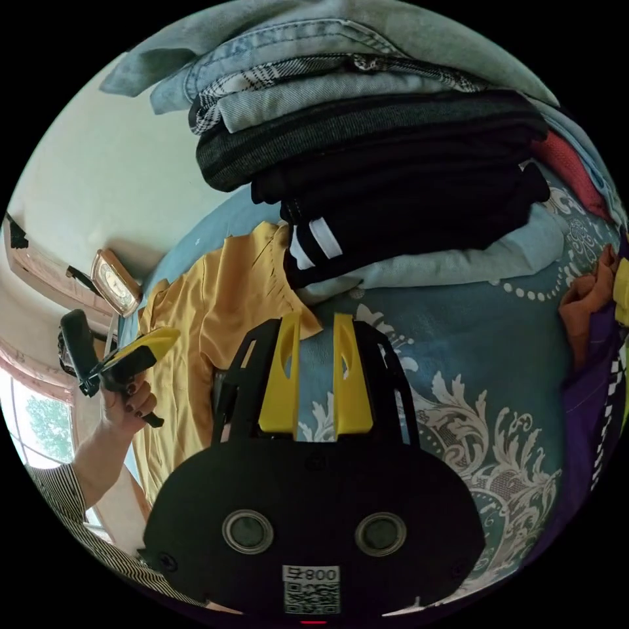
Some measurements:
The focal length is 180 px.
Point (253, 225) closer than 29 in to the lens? Yes
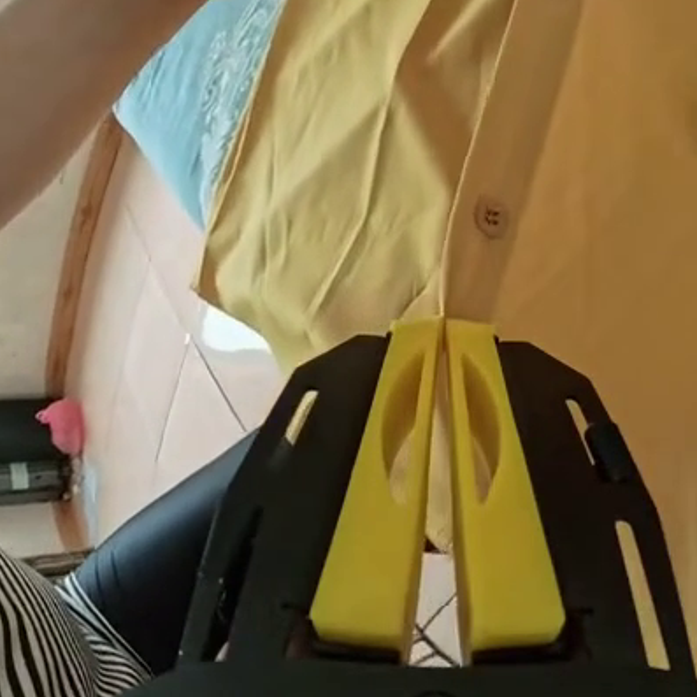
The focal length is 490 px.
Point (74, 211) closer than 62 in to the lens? No
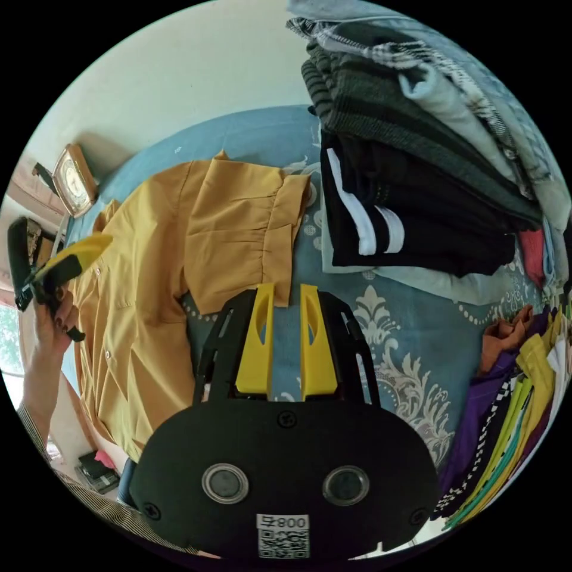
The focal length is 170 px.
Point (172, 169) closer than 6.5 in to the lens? No
